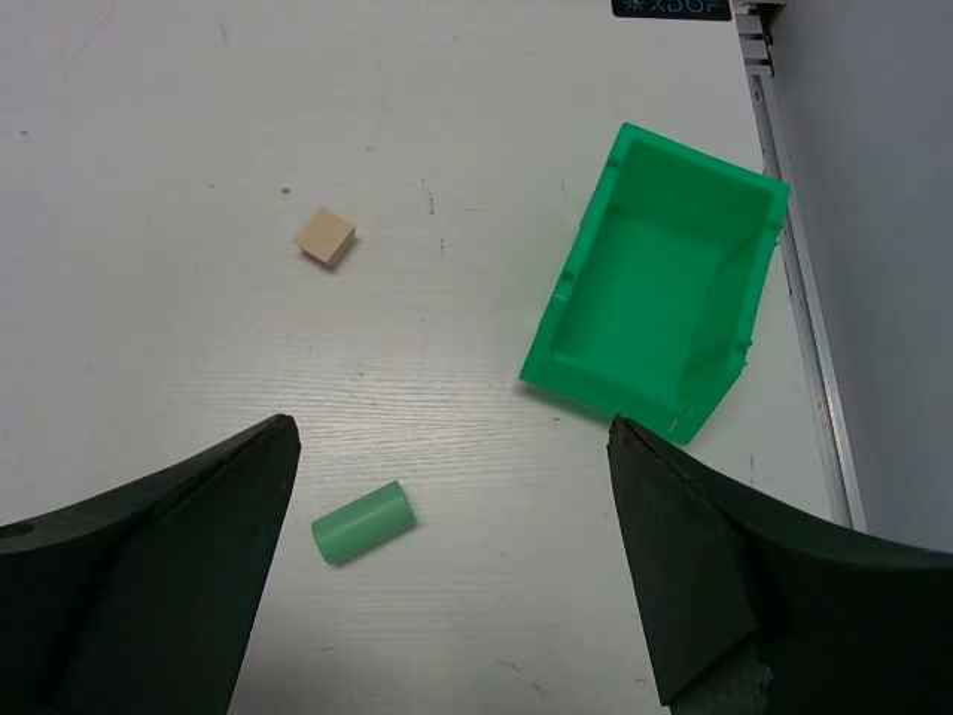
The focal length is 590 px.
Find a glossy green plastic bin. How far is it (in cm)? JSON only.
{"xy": [644, 335], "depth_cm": 43.1}
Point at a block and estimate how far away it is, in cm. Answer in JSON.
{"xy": [325, 237], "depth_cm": 41.8}
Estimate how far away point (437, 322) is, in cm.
42.6
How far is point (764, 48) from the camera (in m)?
0.56
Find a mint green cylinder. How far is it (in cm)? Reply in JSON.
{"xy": [378, 517], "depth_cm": 36.1}
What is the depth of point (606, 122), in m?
0.48
